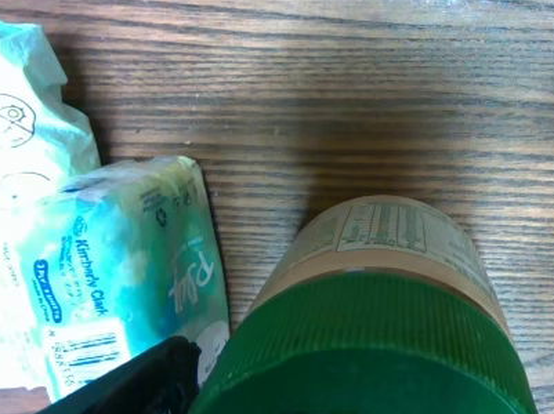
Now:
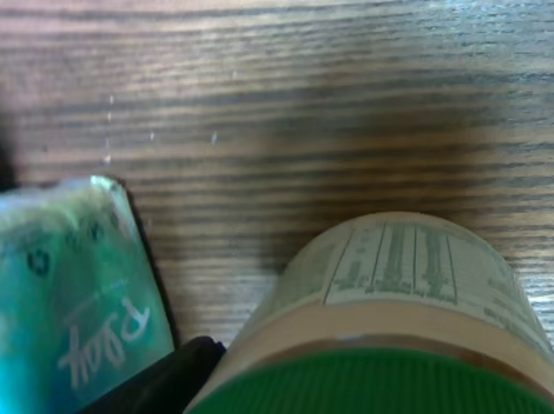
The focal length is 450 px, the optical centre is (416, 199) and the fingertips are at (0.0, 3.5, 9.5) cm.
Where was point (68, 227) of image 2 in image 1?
[173, 193]
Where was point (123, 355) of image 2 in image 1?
[196, 297]
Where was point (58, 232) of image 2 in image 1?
[169, 196]
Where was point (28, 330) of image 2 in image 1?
[155, 265]
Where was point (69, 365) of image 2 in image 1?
[174, 295]
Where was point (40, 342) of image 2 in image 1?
[161, 275]
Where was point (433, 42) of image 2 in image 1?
[454, 71]
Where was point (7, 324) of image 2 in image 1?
[146, 260]
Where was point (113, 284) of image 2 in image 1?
[194, 241]
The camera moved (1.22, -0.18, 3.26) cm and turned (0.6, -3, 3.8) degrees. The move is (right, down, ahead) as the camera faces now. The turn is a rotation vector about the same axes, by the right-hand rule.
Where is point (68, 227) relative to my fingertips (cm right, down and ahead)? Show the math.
Same point in image 1: (173, 193)
Lens distortion: small
Corrected for the turn = (173, 193) rotated by (-0.6, 3, -3.8) degrees = (203, 213)
Shift in x = 203 - 68 = 135 px
Pixels from centre = 203 - 416 = -213 px
Depth = (focal length * move right - pixels from centre * move ahead) / shift = (450 * 1.22 - (-213) * 3.26) / 135 = (549 - (-694.38)) / 135 = 1243.38 / 135 = 9.2 cm
Right of the camera = (x - centre x) * depth / focal length = (68 - 416) * 9.2 / 450 = -7.1 cm
Down from the camera = (y - centre y) * depth / focal length = (227 - 199) * 9.2 / 450 = 0.6 cm
From the fingertips = (right, down, depth) - fingertips = (-7.1, 0.6, 9.2) - (0.0, 3.5, 9.5) = (-7.1, -2.9, -0.3) cm
Between the fingers? no
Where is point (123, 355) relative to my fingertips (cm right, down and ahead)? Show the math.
Same point in image 1: (196, 297)
Lens distortion: small
Corrected for the turn = (196, 297) rotated by (-0.6, 3, -3.8) degrees = (231, 313)
Shift in x = 231 - 123 = 108 px
Pixels from centre = 231 - 416 = -185 px
Depth = (focal length * move right - pixels from centre * move ahead) / shift = (450 * 1.22 - (-185) * 3.26) / 108 = (549 - (-603.1)) / 108 = 1152.1 / 108 = 10.7 cm
Right of the camera = (x - centre x) * depth / focal length = (123 - 416) * 10.7 / 450 = -7.0 cm
Down from the camera = (y - centre y) * depth / focal length = (355 - 199) * 10.7 / 450 = 3.7 cm
From the fingertips = (right, down, depth) - fingertips = (-7.0, 3.7, 10.7) - (0.0, 3.5, 9.5) = (-7.0, 0.2, 1.2) cm
Between the fingers? no
